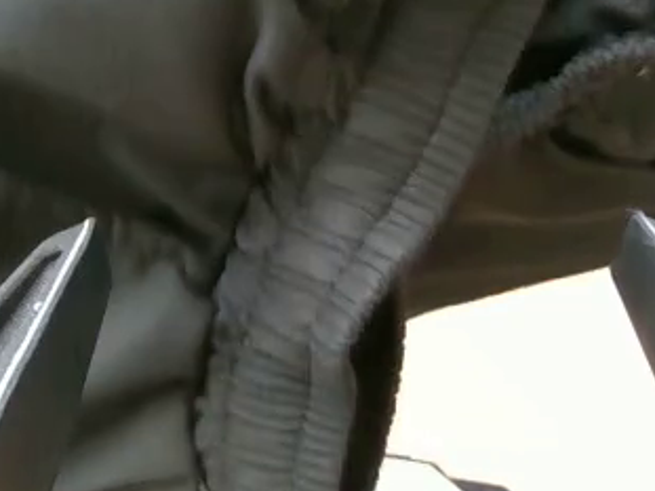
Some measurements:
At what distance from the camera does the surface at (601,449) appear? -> 1.39 m
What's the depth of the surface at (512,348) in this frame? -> 1.43 m
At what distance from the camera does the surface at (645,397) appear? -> 1.44 m
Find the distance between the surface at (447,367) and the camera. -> 1.39 m
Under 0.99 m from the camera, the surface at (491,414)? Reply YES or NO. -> NO
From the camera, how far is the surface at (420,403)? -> 1.34 m
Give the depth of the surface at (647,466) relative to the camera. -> 1.39 m
